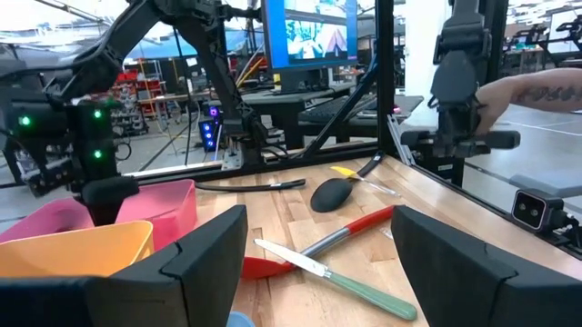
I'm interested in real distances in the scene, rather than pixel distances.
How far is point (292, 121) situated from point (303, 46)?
30.1 cm

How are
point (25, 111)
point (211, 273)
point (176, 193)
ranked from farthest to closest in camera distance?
point (176, 193) > point (25, 111) > point (211, 273)

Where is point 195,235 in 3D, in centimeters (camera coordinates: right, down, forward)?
(-2.6, 1.9, 7.9)

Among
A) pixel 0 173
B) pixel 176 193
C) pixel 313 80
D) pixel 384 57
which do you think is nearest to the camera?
pixel 176 193

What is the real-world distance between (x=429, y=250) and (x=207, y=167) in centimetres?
71.3

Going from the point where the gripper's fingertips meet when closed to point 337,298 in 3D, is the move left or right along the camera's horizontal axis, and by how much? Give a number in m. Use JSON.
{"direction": "right", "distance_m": 0.037}

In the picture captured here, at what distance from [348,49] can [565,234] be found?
3.708 ft

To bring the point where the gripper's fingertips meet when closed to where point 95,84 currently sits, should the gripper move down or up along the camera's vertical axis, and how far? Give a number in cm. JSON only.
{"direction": "up", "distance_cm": 13.7}

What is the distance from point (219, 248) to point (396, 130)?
71.6cm

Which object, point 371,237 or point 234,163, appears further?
point 234,163

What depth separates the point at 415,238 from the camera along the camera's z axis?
0.294 ft

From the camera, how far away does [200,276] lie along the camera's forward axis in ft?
0.219

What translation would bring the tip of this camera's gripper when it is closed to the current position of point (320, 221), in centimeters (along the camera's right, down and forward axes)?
(3.4, 7.2, 37.6)

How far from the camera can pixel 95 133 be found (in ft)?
1.259

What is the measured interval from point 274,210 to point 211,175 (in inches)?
9.69

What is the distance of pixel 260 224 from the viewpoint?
0.487 meters

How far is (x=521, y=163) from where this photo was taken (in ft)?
7.114

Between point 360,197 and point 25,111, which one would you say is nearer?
point 25,111

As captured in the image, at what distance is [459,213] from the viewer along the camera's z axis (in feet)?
1.430

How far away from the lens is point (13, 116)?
13.53 inches

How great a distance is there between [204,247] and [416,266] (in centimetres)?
6.3

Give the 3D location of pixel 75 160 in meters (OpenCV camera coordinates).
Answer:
(-0.287, -0.008, 0.383)

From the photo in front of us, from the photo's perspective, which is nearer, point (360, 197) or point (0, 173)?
point (360, 197)

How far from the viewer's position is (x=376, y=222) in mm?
437

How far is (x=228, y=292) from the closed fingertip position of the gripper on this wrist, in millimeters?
42

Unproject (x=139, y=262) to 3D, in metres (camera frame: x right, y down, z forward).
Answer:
(-0.034, 0.021, 0.064)

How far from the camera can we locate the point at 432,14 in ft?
10.830
